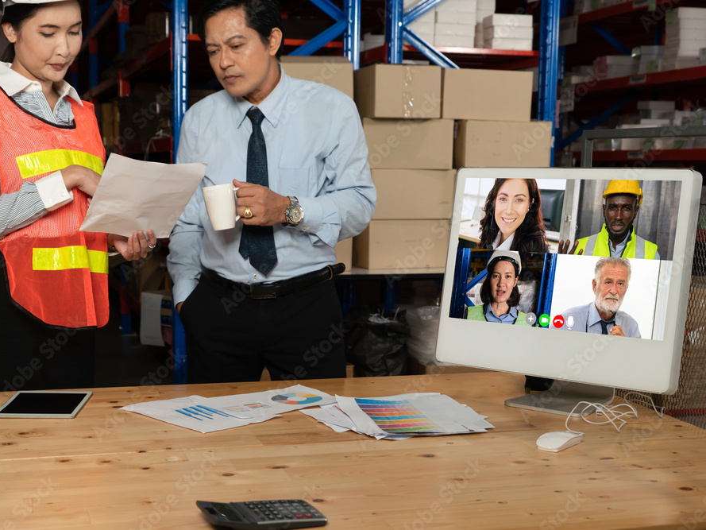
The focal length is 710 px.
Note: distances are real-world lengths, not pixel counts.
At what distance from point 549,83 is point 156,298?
8.44 feet

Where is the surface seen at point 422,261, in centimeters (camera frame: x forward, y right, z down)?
(319, 31, -1)

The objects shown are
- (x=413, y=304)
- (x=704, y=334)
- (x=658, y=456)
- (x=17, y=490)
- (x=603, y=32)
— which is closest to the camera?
(x=17, y=490)

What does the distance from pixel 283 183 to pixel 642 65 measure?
3680 mm

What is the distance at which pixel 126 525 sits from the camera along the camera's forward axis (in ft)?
3.02

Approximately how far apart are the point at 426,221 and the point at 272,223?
1444 millimetres

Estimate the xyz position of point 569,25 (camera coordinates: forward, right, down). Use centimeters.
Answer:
(532, 162, -179)

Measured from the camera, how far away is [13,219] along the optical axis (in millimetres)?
1578

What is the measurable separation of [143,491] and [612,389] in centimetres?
101

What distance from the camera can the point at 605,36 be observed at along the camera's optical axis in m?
5.50

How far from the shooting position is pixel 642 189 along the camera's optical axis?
54.5 inches

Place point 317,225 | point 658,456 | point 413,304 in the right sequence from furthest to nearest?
point 413,304 → point 317,225 → point 658,456

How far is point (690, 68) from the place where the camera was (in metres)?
4.30

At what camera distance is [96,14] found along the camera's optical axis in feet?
20.5

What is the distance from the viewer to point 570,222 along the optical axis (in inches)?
56.2

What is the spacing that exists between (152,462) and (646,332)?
936 millimetres

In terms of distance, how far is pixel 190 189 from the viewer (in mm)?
1654

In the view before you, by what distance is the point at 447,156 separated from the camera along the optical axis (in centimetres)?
312

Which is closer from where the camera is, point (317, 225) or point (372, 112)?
point (317, 225)

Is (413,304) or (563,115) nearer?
(413,304)

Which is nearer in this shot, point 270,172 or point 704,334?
point 704,334

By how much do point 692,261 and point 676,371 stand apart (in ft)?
0.71

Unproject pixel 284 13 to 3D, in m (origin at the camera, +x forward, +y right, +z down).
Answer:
(4.21, -0.41, -1.51)
